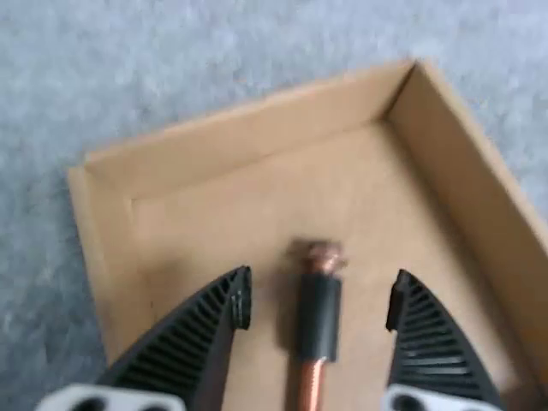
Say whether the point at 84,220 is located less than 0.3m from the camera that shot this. Yes.
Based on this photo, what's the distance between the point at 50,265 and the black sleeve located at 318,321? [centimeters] 11.8cm.
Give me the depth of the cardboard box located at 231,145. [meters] 0.166m.
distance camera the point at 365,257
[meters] 0.170m.
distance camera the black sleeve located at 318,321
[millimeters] 147mm.
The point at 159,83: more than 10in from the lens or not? No.
